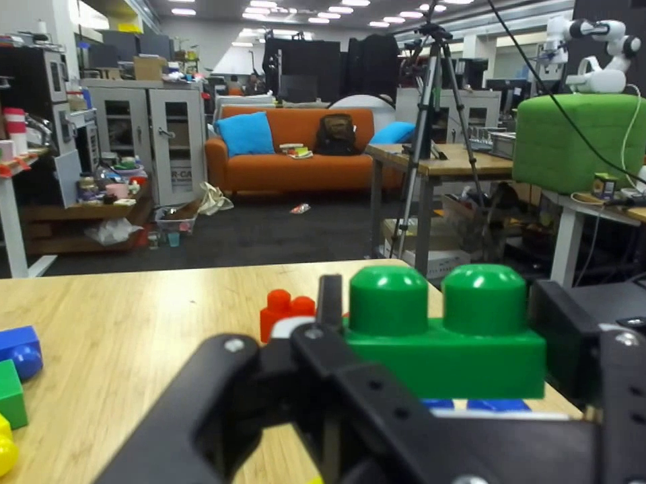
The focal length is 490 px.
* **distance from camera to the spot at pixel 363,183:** 456.1cm
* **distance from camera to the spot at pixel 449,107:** 365.0cm
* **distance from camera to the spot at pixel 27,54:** 268.0cm
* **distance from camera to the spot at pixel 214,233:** 396.4cm
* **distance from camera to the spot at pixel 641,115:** 183.7cm
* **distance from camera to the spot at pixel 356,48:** 512.2cm
